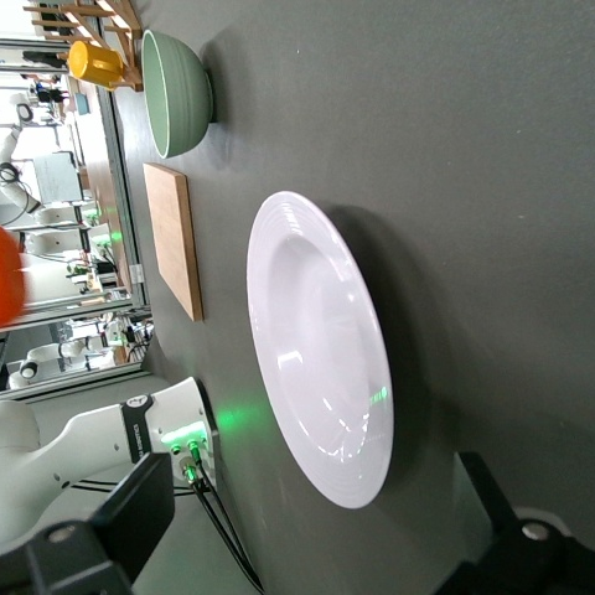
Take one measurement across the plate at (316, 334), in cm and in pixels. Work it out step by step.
Physical size ~ 20.5 cm
Edges: (281, 193), (359, 505)
Size in the image = sqrt((359 - 281)**2 + (505 - 193)**2) = 322 px
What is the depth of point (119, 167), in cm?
192.9
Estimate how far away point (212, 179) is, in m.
0.58
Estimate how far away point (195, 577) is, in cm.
81.3
